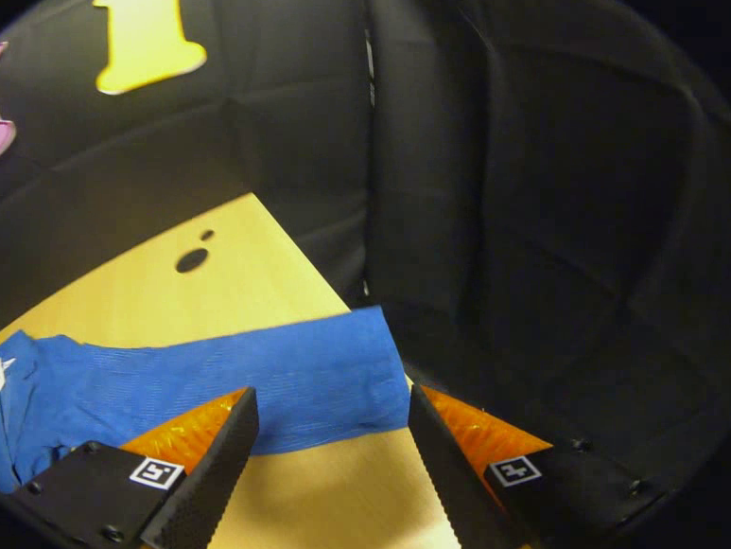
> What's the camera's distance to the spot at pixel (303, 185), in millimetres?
Somewhere near 592 mm.
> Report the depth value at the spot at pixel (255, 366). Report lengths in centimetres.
About 24.5 cm.
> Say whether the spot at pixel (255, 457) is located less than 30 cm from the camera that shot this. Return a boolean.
true
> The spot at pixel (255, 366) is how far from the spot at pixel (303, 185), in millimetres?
Estimated: 464 mm.
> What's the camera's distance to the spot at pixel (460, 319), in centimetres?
Depth: 79.1 cm.
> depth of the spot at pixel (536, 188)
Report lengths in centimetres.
Roughly 44.6 cm.
